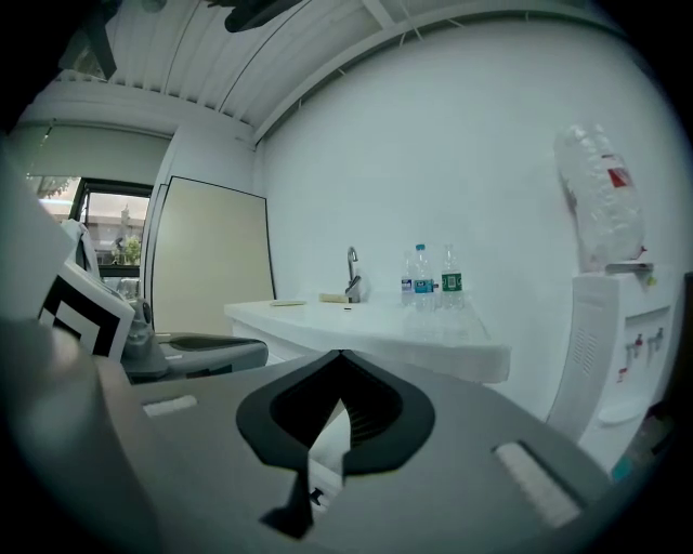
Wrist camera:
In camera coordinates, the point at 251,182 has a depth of 1.656 m.
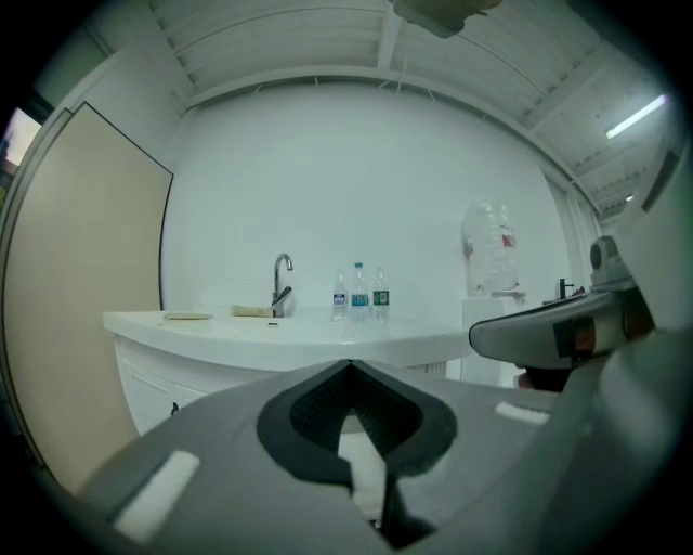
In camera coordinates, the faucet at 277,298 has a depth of 0.632 m.
